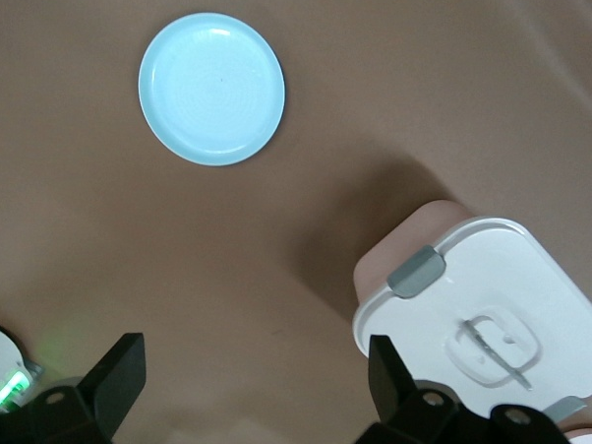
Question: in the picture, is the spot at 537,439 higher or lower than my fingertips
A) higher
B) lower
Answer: B

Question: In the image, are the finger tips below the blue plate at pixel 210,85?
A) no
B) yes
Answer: B

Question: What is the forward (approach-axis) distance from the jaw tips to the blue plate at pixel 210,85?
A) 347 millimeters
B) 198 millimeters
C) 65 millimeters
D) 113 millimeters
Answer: A

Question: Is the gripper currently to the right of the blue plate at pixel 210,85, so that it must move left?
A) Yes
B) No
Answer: A

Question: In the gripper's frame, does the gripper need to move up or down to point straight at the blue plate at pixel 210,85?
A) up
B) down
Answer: A

